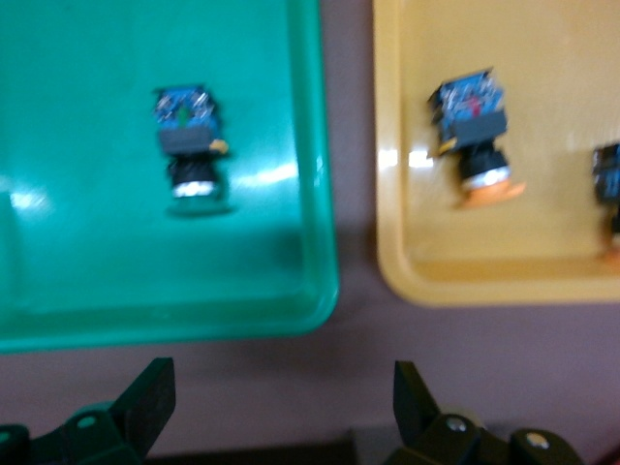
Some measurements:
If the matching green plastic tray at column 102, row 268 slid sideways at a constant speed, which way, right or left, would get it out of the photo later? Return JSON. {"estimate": "right"}
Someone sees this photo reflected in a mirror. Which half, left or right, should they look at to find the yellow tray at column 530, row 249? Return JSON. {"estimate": "left"}
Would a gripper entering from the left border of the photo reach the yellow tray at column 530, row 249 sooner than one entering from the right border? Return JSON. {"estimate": "no"}
